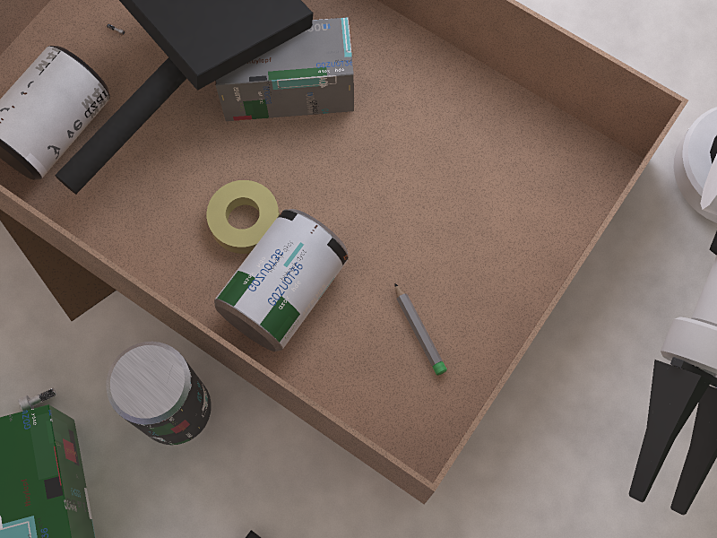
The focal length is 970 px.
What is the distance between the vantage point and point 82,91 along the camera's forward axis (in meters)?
0.902

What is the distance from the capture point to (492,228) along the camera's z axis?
0.925 meters

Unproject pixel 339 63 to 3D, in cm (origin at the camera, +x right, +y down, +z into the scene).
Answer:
(-1.8, -19.0, 89.7)

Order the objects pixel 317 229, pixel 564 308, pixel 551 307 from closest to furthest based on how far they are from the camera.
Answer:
1. pixel 551 307
2. pixel 317 229
3. pixel 564 308

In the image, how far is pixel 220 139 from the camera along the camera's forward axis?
0.954m

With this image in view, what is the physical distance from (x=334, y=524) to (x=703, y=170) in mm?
469

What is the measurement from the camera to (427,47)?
986mm

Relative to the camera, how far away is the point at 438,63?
38.59 inches

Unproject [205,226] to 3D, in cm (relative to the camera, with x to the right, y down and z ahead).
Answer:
(-14.5, -4.0, 92.5)

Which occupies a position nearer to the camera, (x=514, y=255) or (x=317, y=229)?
(x=317, y=229)

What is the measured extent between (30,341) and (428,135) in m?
0.424

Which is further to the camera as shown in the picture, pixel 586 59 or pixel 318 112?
pixel 318 112

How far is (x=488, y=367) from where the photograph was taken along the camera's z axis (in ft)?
2.897

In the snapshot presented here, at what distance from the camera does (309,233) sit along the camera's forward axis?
0.844 m

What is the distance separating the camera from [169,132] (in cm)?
95.6

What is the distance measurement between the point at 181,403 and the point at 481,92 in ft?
1.439

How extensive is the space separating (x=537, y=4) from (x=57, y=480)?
654 millimetres

